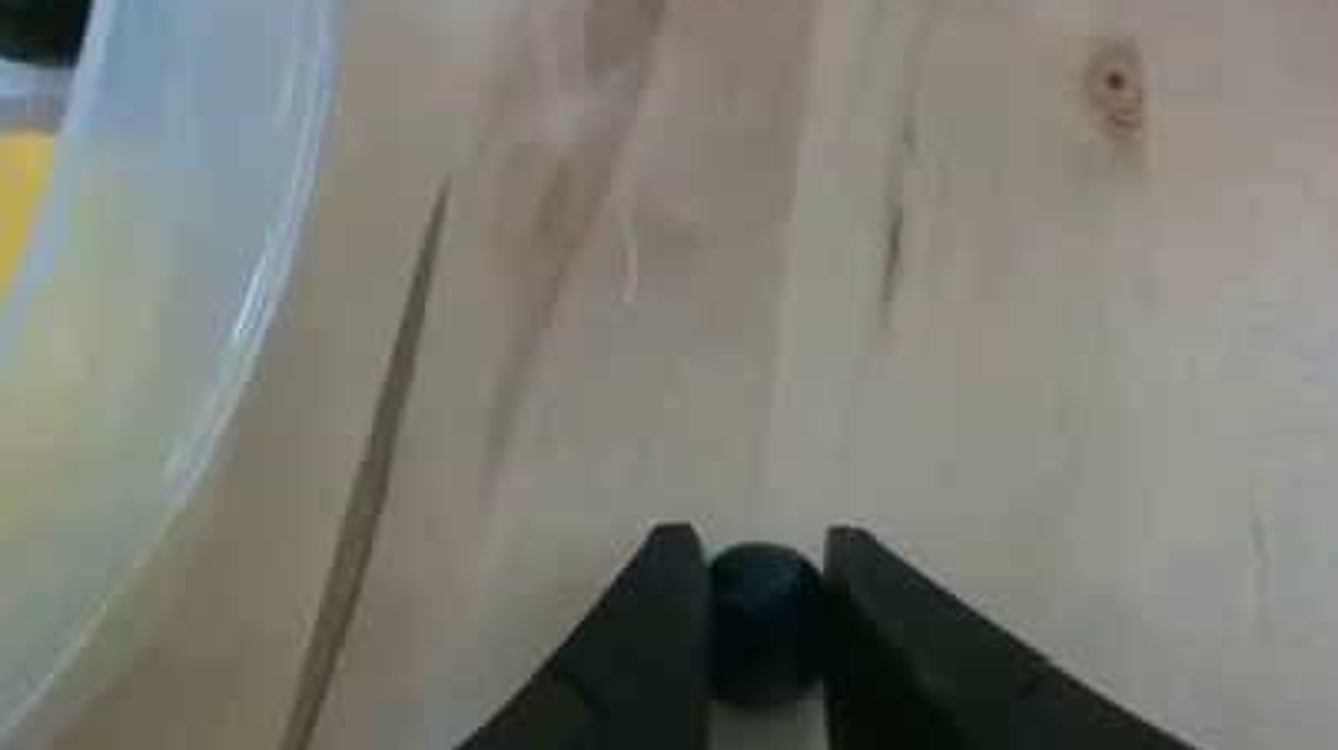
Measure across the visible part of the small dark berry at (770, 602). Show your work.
True size ≈ 1.6 cm
Endpoints: (770, 545), (770, 708)
Size in pixels = 708 − 545 = 163 px
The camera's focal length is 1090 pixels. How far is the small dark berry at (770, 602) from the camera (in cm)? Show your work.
Depth = focal length × true size ÷ size in pixels = 1090 × 1.6 ÷ 163 = 10.7 cm
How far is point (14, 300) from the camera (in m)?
0.074
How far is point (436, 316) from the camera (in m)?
0.128
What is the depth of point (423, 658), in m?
0.112
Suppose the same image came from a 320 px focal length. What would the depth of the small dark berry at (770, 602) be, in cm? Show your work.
Depth = focal length × true size ÷ size in pixels = 320 × 1.6 ÷ 163 = 3.1 cm
